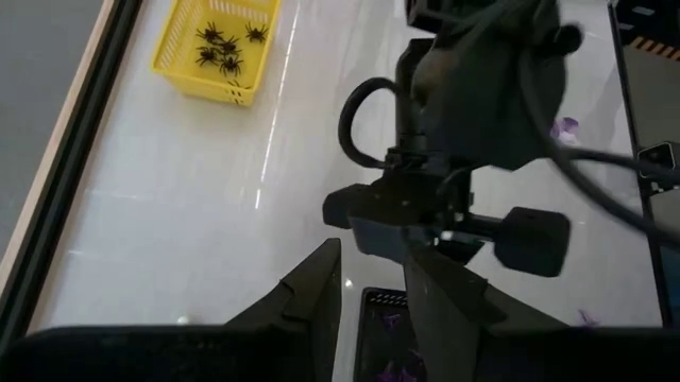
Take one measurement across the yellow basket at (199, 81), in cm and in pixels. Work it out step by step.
Physical span ~ 12.0 cm
Opposite edges: (163, 31), (267, 54)
Span in the image = sqrt((267 - 163)**2 + (54 - 31)**2) = 107 px
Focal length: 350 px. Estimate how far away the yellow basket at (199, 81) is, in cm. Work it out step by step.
Distance = focal length * physical span / span in the image = 350 * 12.0 / 107 = 39.3 cm
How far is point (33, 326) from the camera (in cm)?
32.3
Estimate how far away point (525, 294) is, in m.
0.42
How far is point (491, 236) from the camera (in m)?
0.23
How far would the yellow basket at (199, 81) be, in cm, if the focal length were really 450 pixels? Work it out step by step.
Distance = focal length * physical span / span in the image = 450 * 12.0 / 107 = 50.5 cm
